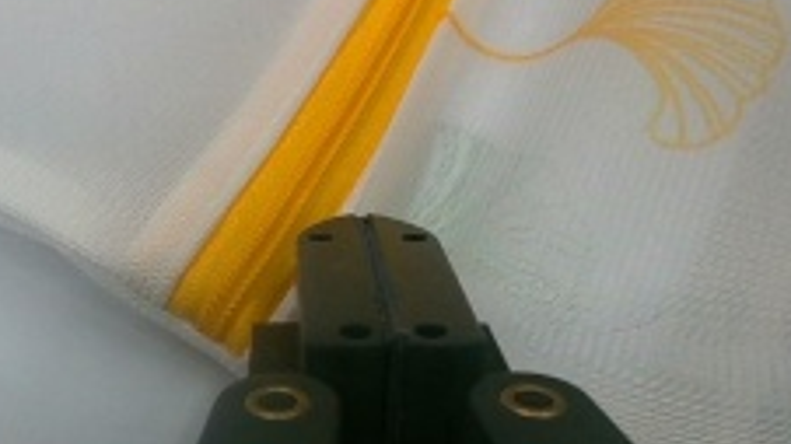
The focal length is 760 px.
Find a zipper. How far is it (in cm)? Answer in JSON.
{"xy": [358, 113], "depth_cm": 12.1}
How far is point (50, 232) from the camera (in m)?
0.107
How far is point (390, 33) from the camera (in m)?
0.127
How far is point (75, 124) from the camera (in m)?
0.118
